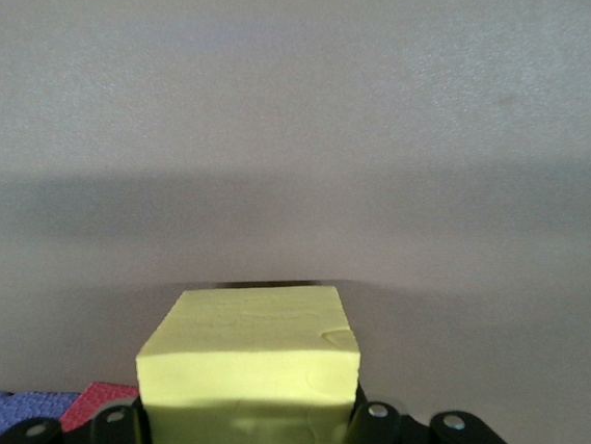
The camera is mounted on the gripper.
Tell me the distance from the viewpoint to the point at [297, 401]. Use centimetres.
about 11.7 cm
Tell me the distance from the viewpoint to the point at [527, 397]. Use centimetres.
about 19.1 cm
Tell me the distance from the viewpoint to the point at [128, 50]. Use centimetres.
about 16.5 cm
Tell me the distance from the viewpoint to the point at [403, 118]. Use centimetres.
about 16.7 cm
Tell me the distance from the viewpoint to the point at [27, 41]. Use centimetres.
about 16.6 cm
